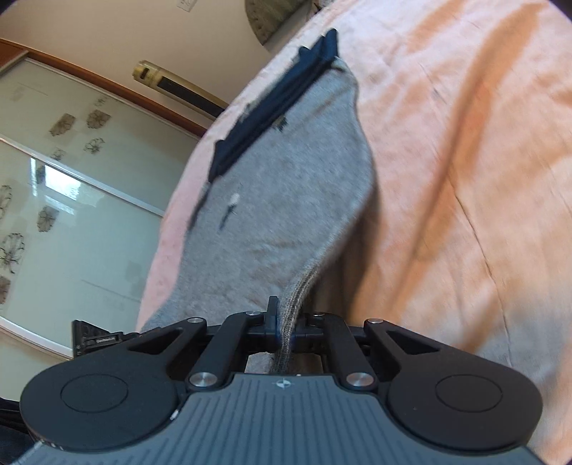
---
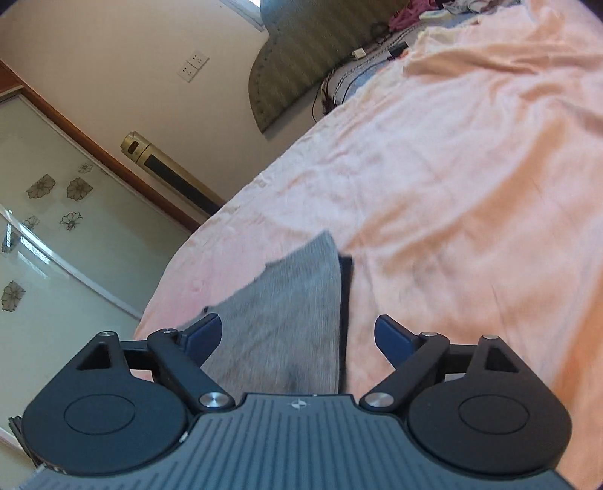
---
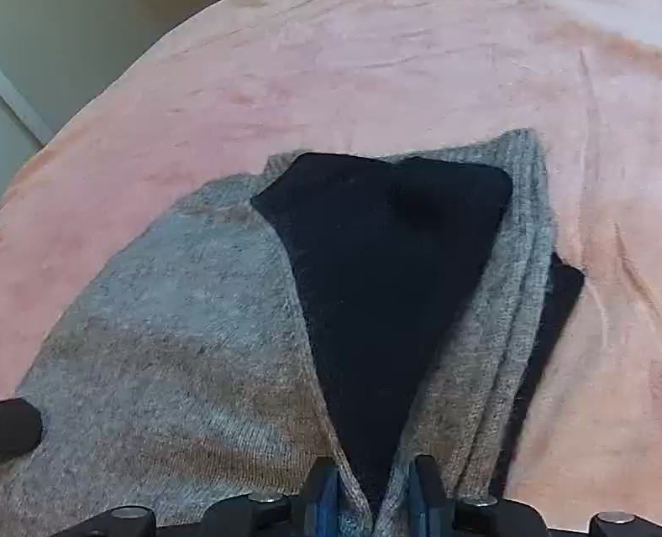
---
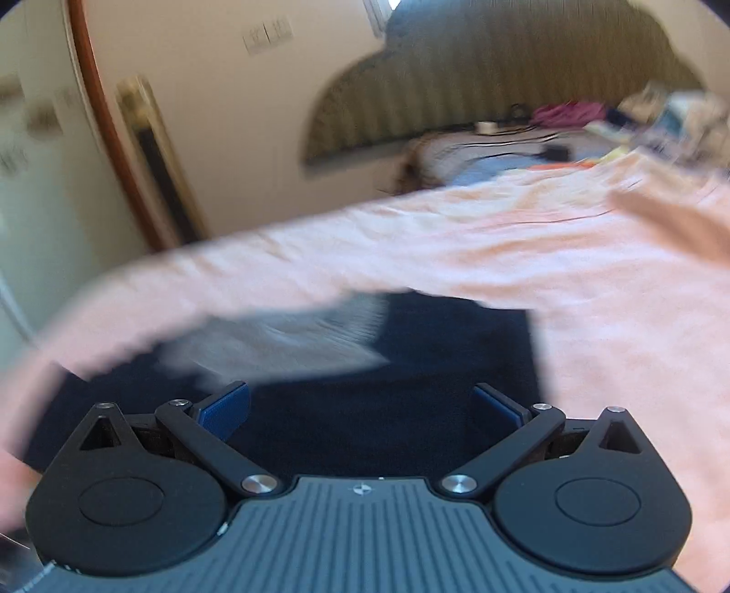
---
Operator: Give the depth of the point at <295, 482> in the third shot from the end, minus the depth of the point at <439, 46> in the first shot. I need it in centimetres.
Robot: -12 centimetres.
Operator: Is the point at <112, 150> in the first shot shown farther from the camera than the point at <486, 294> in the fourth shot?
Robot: Yes.
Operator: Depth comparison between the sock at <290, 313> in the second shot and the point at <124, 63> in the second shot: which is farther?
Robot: The point at <124, 63> in the second shot.
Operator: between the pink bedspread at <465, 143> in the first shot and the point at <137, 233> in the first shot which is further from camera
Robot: The point at <137, 233> in the first shot.
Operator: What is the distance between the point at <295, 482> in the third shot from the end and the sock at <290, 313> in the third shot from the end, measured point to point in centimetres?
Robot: About 25 centimetres.
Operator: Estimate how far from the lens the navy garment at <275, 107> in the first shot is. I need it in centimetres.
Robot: About 40 centimetres.
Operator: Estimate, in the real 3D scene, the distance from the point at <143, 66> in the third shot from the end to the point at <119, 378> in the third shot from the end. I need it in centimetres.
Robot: About 164 centimetres.
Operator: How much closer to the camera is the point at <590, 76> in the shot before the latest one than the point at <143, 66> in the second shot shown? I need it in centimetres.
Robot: 81 centimetres.
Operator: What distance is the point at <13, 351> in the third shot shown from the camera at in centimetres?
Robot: About 38 centimetres.
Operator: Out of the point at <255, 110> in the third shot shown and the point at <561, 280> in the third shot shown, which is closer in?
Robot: The point at <561, 280> in the third shot shown.
